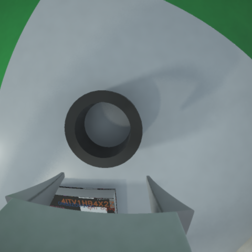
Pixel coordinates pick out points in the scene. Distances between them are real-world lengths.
Measure the point at (38, 145) to the point at (149, 52), straight line. Reply in plain English. -> approx 0.257 m
Measure the point at (109, 128) to the point at (89, 139), straight line. Reply in plain English. -> approx 0.038 m
Measure the point at (103, 5) to the point at (211, 151), straight line. Reply in plain English. -> approx 0.322 m
Let me know the depth of the point at (149, 52). Reply in plain English. -> 0.229 m from the camera.
What's the camera depth reading for the point at (103, 5)? Reply in plain English. -> Estimated at 0.214 m.
Work out whether the point at (124, 45) or the point at (38, 145) is the more distant one. Reply in plain English. -> That would be the point at (38, 145).
